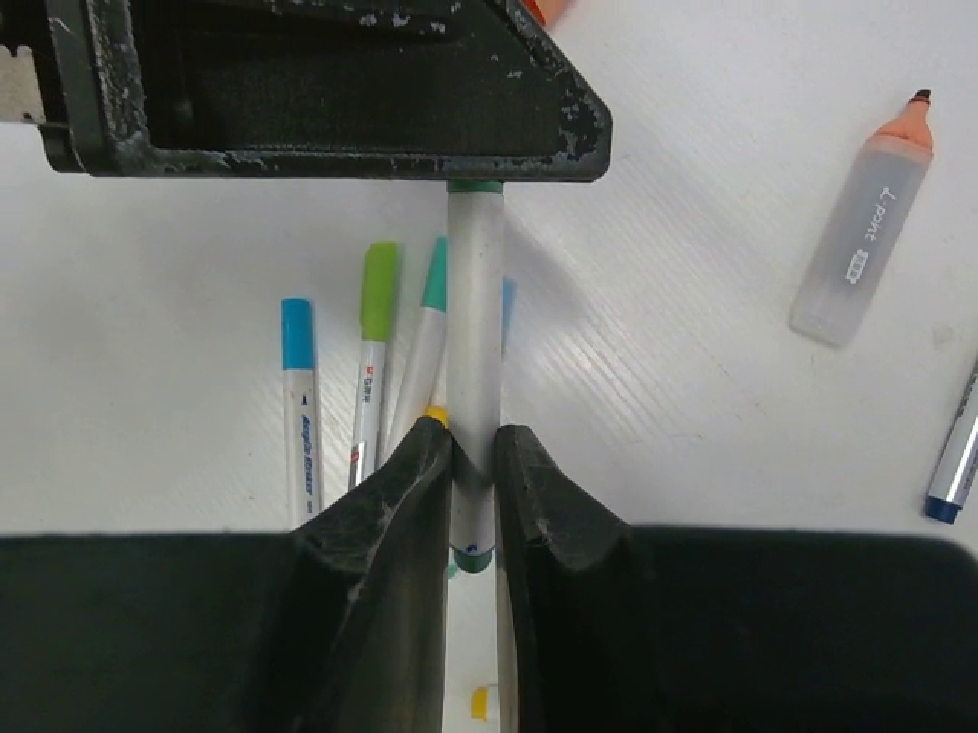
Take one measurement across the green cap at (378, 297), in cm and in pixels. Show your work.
Real size ~ 4.1 cm
Opposite edges: (374, 341), (383, 244)
Size in the image = sqrt((383 - 374)**2 + (341 - 244)**2) = 97 px
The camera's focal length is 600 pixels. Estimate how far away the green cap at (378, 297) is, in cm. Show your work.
Depth = focal length * real size / size in the image = 600 * 4.1 / 97 = 25.4 cm
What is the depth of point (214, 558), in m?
0.03
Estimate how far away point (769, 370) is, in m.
0.23
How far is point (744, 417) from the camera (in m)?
0.23
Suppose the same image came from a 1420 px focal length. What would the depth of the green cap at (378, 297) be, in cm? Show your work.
Depth = focal length * real size / size in the image = 1420 * 4.1 / 97 = 60.0 cm
